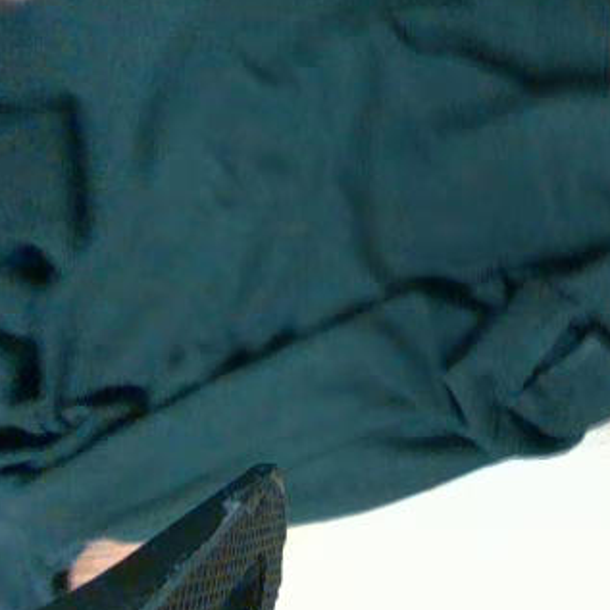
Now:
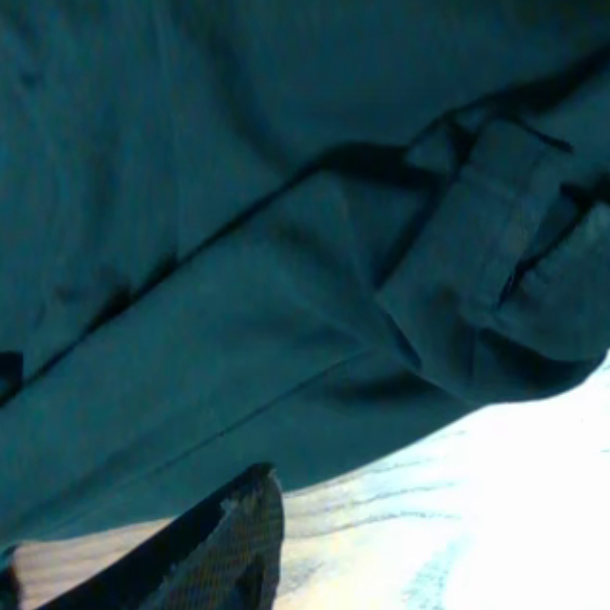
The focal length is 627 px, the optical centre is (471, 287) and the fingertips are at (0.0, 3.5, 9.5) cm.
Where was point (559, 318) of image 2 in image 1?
[557, 406]
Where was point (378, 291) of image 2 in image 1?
[445, 372]
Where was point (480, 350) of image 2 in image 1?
[504, 420]
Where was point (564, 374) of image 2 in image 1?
[556, 444]
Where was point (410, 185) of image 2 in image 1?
[471, 308]
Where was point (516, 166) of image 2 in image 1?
[543, 307]
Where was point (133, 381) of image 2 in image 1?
[237, 418]
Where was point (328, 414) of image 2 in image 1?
[382, 457]
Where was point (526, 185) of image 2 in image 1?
[548, 319]
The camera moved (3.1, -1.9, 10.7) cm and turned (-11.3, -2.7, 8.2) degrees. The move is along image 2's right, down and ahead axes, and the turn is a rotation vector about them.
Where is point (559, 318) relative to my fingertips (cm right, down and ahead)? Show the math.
Same point in image 1: (557, 406)
Lens distortion: small
Corrected for the turn = (557, 406) rotated by (11.3, 2.7, -8.2) degrees = (593, 266)
Disparity in y = 266 − 318 = -52 px
Pixels from centre = 266 − 287 = -21 px
Depth = (focal length × move down − pixels from centre × move ahead) / disparity = (627 × (-1.9) − (-21) × 10.7) / (-52) = (-1191.3 − (-224.7)) / (-52) = -966.6 / (-52) = 18.6 cm
Right of the camera = (x − centre x) × depth / focal length = (559 − 471) × 18.6 / 627 = 2.6 cm
Down from the camera = (y − centre y) × depth / focal length = (318 − 287) × 18.6 / 627 = 0.9 cm
From the fingertips = (right, down, depth) − fingertips = (2.6, 0.9, 18.6) − (0.0, 3.5, 9.5) = (2.6, -2.6, 9.1) cm
Would closing now pinch that exact spot? no
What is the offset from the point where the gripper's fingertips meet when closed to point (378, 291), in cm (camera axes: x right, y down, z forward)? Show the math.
Same point in image 1: (445, 372)
Lens distortion: small
Corrected for the turn = (445, 372) rotated by (11.3, 2.7, -8.2) degrees = (478, 249)
Disparity in x = 478 − 378 = 100 px
Pixels from centre = 478 − 471 = 7 px
Depth = (focal length × move right − pixels from centre × move ahead) / disparity = (627 × 3.1 − 7 × 10.7) / 100 = (1943.7 − 74.9) / 100 = 1868.8 / 100 = 18.7 cm
Right of the camera = (x − centre x) × depth / focal length = (378 − 471) × 18.7 / 627 = -2.8 cm
Down from the camera = (y − centre y) × depth / focal length = (291 − 287) × 18.7 / 627 = 0.1 cm
From the fingertips = (right, down, depth) − fingertips = (-2.8, 0.1, 18.7) − (0.0, 3.5, 9.5) = (-2.8, -3.4, 9.2) cm
Would closing now pinch that exact spot? no
